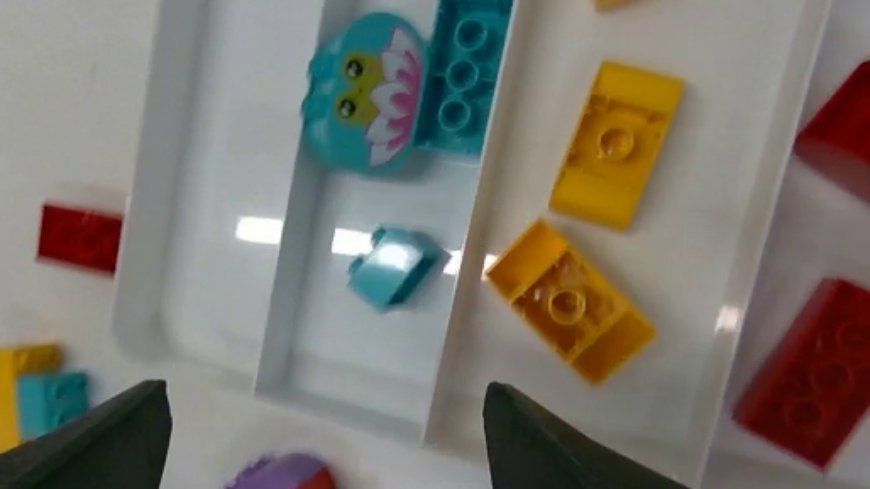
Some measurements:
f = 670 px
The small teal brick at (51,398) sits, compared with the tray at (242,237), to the left in the photo.
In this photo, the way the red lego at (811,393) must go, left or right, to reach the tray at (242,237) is left.
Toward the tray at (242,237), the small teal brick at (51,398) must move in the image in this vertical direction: up.
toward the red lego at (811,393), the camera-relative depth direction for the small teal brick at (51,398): closer
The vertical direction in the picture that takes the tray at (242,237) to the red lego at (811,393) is down.
